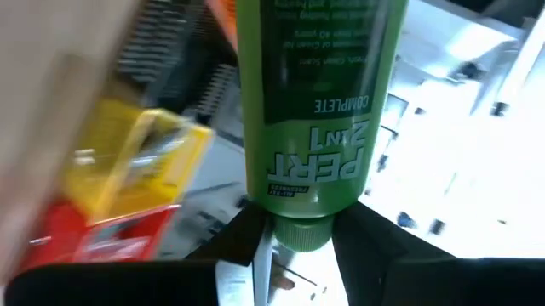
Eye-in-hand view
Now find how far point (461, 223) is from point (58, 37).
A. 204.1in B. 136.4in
B. 136.4in

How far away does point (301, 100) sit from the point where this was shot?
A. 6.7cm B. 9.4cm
A. 6.7cm

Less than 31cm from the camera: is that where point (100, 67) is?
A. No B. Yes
B. Yes

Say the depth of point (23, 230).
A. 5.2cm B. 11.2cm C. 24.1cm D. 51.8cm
C. 24.1cm

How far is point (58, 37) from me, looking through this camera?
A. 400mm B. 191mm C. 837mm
B. 191mm

